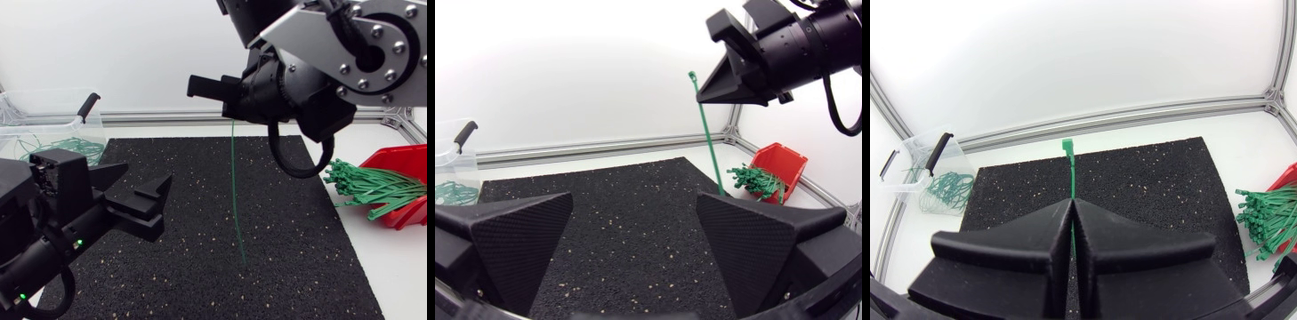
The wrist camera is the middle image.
[INFO] the mat located at (624,181) z-depth: 19.6in
[INFO] the red box located at (785,159) camera distance: 23.2in
[INFO] depth reading for the spot at pixel (607,67): 21.0in
[INFO] direct distance the mat located at (624,181)–the spot at pixel (672,127): 13.9in
[INFO] nearest to cam (the spot at pixel (689,174)|the spot at pixel (776,123)): the spot at pixel (689,174)
[INFO] lens-to-spot at pixel (638,184) distance: 19.6in
[INFO] lens-to-spot at pixel (469,113) distance: 15.1in
[INFO] the spot at pixel (607,67) ↔ the spot at pixel (638,184) distance: 13.5in
